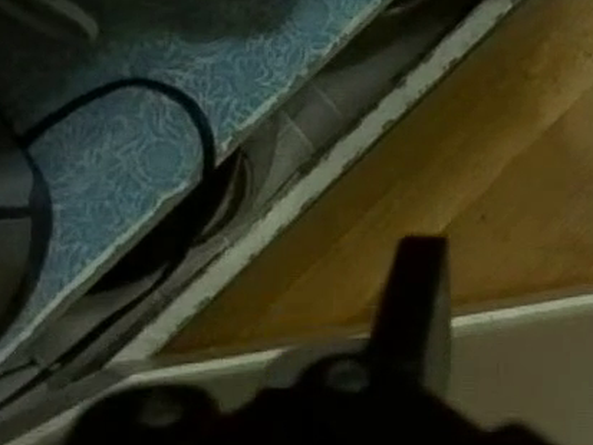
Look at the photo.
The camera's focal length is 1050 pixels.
* **measured depth of the blue-lined shelf at (152, 119):** 61.6 centimetres
* **distance camera to point (497, 3):** 88.0 centimetres
* **point (95, 23) depth:** 61.6 centimetres
* **depth to point (546, 98):** 90.1 centimetres
* **more distant of point (55, 111) / point (210, 355):** Point (210, 355)
* **lens-to-point (183, 171) distance:** 61.6 centimetres
